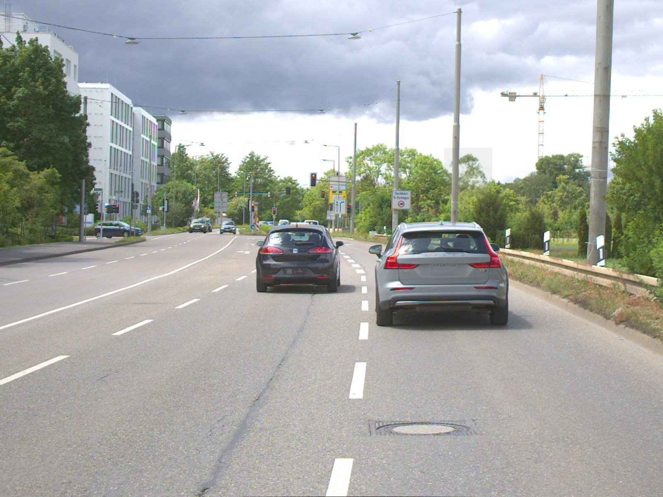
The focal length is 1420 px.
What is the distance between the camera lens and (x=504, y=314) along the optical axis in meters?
19.4

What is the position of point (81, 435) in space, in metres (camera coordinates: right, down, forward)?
(-1.75, 1.30, 9.96)

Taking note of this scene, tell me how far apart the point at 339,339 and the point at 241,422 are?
7.37 metres

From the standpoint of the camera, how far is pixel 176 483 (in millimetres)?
8220

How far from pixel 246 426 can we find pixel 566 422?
7.85 ft

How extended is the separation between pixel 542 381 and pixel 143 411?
4.04m

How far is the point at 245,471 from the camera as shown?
8.68 metres

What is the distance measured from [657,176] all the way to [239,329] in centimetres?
633

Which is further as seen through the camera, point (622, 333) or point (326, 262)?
point (326, 262)

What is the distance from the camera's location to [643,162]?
68.4 ft

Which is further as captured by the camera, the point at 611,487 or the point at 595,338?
the point at 595,338

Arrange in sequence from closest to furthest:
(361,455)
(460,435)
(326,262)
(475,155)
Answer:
(361,455), (460,435), (326,262), (475,155)

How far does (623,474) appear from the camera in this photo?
27.8 ft

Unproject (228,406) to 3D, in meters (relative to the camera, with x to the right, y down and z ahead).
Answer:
(-0.84, 1.28, 11.53)

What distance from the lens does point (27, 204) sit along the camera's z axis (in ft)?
233

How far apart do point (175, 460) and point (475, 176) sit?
167ft

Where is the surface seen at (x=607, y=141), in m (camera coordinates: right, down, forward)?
(5.00, -1.92, 25.66)

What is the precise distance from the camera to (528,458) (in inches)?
356

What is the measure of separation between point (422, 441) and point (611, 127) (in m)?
16.9

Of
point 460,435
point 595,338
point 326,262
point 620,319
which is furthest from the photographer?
point 326,262

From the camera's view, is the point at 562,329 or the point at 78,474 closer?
the point at 78,474

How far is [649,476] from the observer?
8.38 meters

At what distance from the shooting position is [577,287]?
85.3 feet
